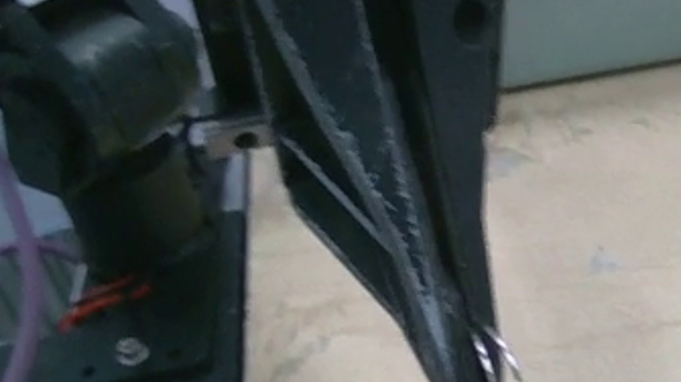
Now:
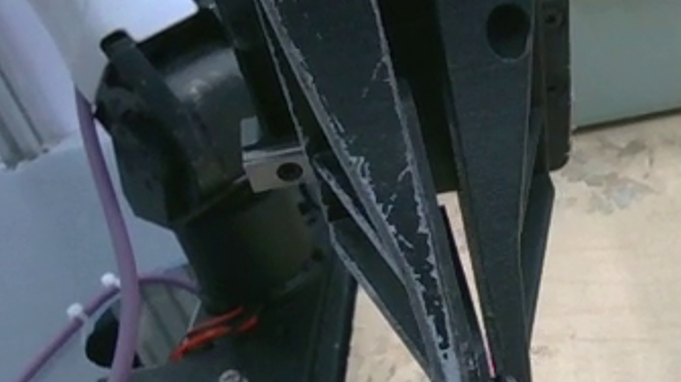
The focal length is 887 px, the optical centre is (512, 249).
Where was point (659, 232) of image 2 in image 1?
[540, 200]
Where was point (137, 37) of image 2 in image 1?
[26, 2]
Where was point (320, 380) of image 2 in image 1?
[221, 346]
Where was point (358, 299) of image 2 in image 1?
[251, 265]
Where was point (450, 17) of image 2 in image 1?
moved
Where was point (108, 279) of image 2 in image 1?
out of view
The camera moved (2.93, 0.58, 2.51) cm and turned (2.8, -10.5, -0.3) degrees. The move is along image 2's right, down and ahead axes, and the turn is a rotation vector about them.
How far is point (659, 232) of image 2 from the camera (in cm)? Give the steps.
Match in image 1: (540, 200)
Lens distortion: small
Corrected for the turn = (540, 200) rotated by (-2.8, 10.5, 0.3) degrees = (706, 243)
Disparity in x = 706 - 659 = 47 px
Pixels from centre = 706 - 512 = 194 px
Depth = (focal length × move right - pixels from centre × move ahead) / disparity = (887 × 2.93 - 194 × 2.51) / 47 = (2598.91 - 486.94) / 47 = 2111.97 / 47 = 44.9 cm
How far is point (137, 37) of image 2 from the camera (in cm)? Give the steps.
Match in image 1: (26, 2)
Lens distortion: small
Corrected for the turn = (26, 2) rotated by (-2.8, 10.5, 0.3) degrees = (225, 63)
Disparity in x = 225 - 137 = 88 px
Pixels from centre = 225 - 512 = -287 px
Depth = (focal length × move right - pixels from centre × move ahead) / disparity = (887 × 2.93 - (-287) × 2.51) / 88 = (2598.91 - (-720.37)) / 88 = 3319.28 / 88 = 37.7 cm
